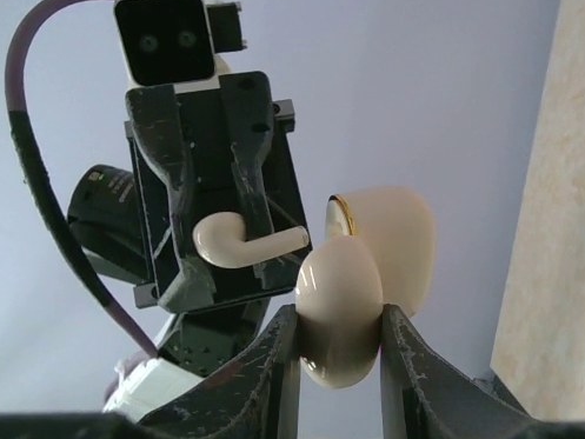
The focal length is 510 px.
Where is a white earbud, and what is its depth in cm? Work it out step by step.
Pixel: (227, 252)
Edge pixels: (193, 240), (308, 240)
Span in pixels = 308 − 193 = 115 px
Actual span ≈ 3.2 cm
Distance from the camera = focal length × actual span / span in pixels = 510 × 3.2 / 115 = 14.2 cm
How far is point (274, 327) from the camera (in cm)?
12.2
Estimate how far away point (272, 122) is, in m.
0.22
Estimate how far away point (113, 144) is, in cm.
82.4
